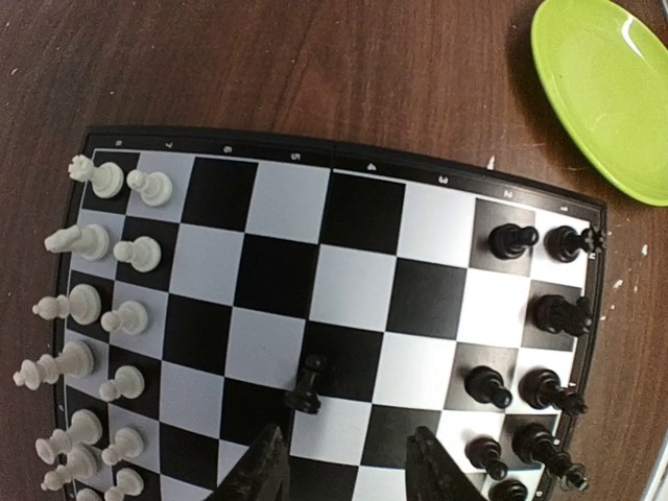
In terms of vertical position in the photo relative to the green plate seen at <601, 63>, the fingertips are further down.
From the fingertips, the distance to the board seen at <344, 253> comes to 7.6 cm.
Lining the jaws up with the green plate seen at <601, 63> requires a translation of 16.6 cm to the right and 13.7 cm up.
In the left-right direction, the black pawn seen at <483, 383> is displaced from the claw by 5.7 cm to the right.
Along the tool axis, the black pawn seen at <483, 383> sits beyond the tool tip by 3.8 cm.
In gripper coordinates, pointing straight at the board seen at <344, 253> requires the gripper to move up.
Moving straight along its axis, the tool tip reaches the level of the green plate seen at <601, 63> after 13.9 cm.
